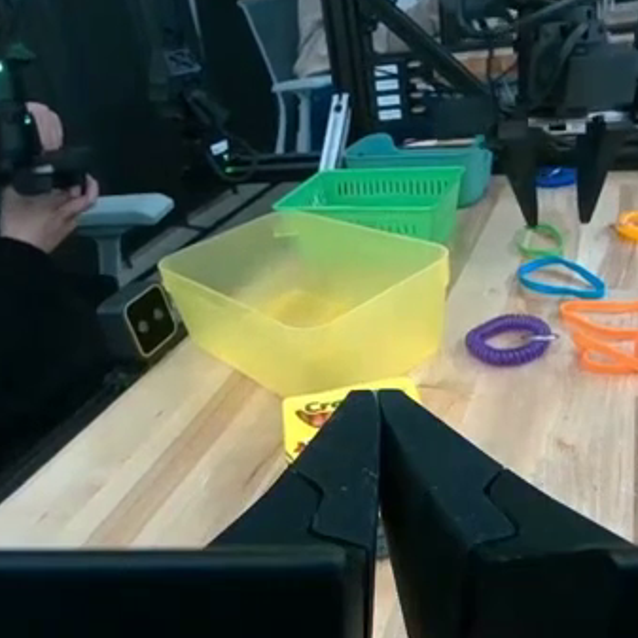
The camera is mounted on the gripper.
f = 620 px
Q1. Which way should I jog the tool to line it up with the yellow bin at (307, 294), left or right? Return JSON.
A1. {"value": "left"}

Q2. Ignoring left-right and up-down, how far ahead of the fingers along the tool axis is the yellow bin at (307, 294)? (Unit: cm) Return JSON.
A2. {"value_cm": 38.8}

